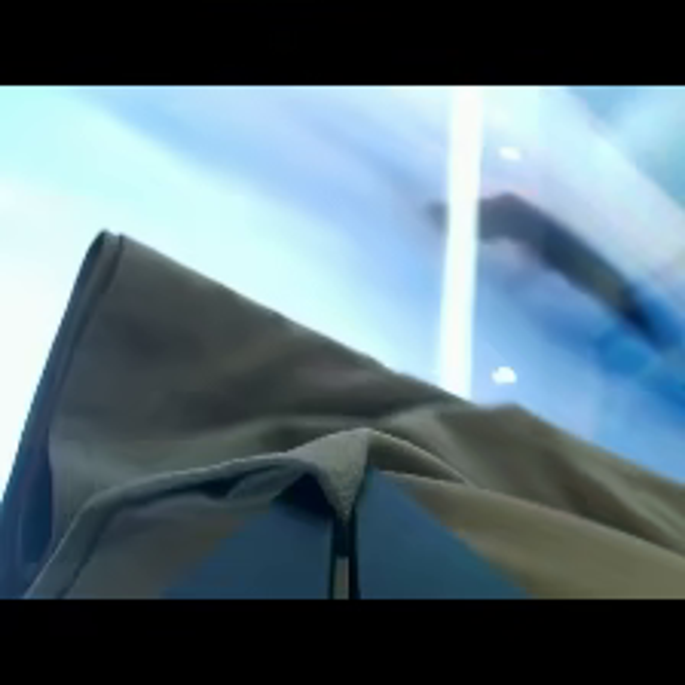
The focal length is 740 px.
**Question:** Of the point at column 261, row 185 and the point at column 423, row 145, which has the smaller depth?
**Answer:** the point at column 261, row 185

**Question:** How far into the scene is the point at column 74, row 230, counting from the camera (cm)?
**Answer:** 31.8 cm

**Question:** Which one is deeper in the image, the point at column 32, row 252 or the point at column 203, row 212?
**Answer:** the point at column 203, row 212

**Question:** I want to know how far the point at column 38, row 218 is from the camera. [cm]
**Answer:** 31.0 cm

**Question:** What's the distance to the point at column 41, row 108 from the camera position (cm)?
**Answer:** 32.6 cm

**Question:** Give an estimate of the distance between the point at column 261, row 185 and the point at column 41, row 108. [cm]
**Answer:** 11.3 cm

